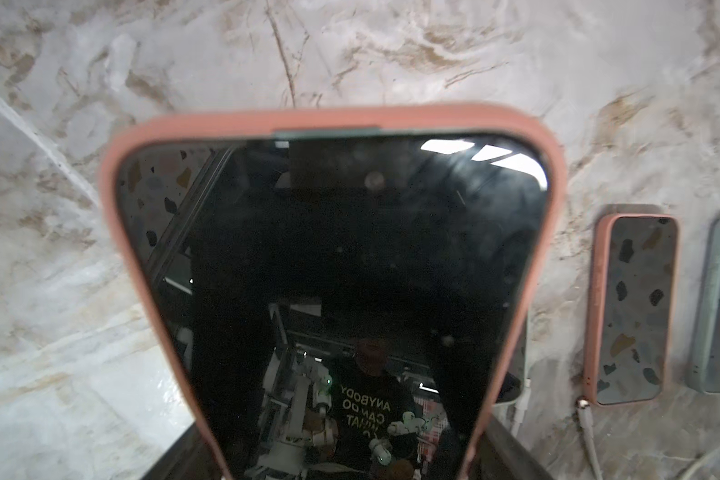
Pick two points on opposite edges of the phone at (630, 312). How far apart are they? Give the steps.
Actual size: about 14.6 cm
Edge pixels: (622, 403), (639, 214)
Size in the image = sqrt((639 - 622)^2 + (403 - 214)^2) = 190 px
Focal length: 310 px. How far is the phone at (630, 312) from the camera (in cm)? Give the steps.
Distance from the camera = focal length * actual size / size in the image = 310 * 14.6 / 190 = 23.8 cm
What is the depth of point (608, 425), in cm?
26.7
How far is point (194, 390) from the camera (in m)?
0.078
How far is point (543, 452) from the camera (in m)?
0.255
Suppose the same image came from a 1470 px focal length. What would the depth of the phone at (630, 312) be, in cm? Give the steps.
Distance from the camera = focal length * actual size / size in the image = 1470 * 14.6 / 190 = 113.0 cm
